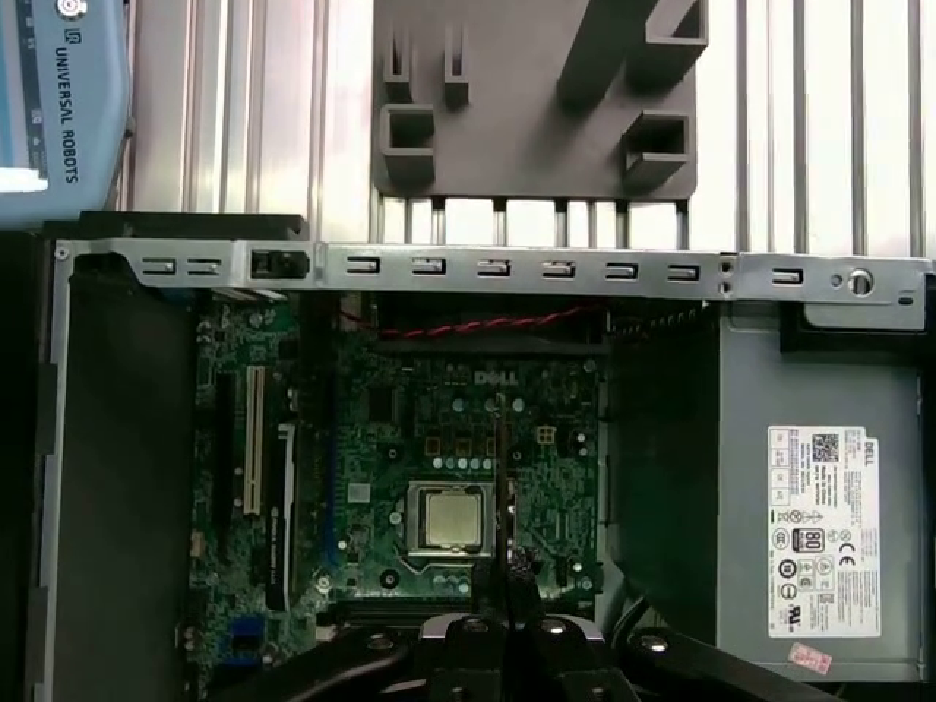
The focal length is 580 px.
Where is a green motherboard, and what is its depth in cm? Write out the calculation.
Pixel: (375, 522)
Edges: (194, 500), (597, 505)
Size in the image = √((597 - 194)² + (505 - 500)²) = 403 px
Actual size ≈ 24.3 cm
Depth = focal length × actual size / size in the image = 580 × 24.3 / 403 = 35.0 cm
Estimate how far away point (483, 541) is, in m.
0.343
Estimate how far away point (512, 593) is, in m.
0.137
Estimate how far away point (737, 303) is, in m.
0.214
